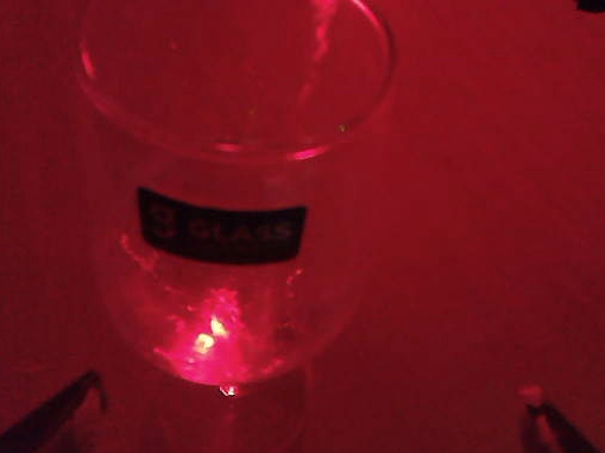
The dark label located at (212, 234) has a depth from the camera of 93 mm.
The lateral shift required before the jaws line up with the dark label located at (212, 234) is 17 mm to the left.
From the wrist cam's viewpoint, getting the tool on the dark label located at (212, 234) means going up.
